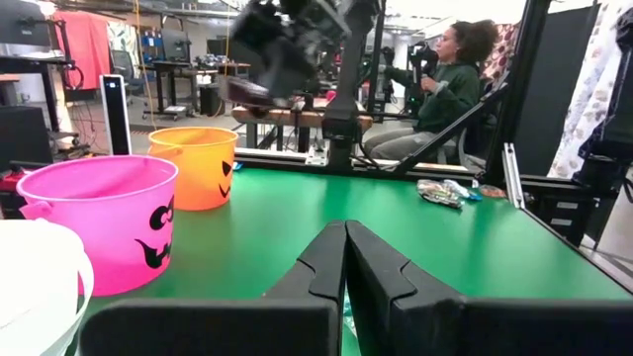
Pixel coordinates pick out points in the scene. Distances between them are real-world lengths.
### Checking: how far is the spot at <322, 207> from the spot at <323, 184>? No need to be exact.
Roughly 4 inches.

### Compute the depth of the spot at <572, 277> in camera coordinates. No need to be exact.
It's roughly 17 inches from the lens.

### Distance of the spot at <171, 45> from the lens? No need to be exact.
Maybe 184 inches.

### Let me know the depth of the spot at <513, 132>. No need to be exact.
It's 28 inches away.

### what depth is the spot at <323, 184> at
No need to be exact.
It's about 27 inches away.

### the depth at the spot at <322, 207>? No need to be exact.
I'd say 23 inches.

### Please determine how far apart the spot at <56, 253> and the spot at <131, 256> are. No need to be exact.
About 4 inches, straight-line.

